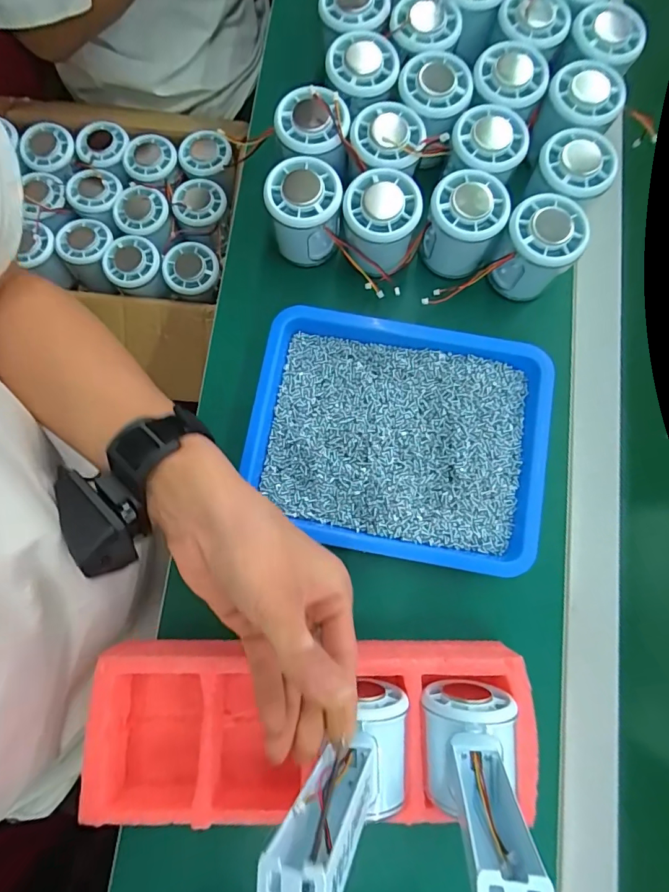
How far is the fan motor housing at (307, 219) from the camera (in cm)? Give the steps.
Edge pixels: (303, 156), (303, 267)
Actual size ~ 8.8 cm
Size in pixels = 267 - 156 = 111 px
Focal length ~ 440 px
Distance = focal length * actual size / size in pixels = 440 * 8.8 / 111 = 34.9 cm
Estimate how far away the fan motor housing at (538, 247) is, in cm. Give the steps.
Edge pixels: (565, 197), (514, 302)
Actual size ~ 9.1 cm
Size in pixels = sqrt((565 - 514)**2 + (302 - 197)**2) = 117 px
Distance = focal length * actual size / size in pixels = 440 * 9.1 / 117 = 34.2 cm
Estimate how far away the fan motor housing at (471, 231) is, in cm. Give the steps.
Edge pixels: (464, 169), (464, 278)
Actual size ~ 8.5 cm
Size in pixels = 278 - 169 = 109 px
Distance = focal length * actual size / size in pixels = 440 * 8.5 / 109 = 34.3 cm
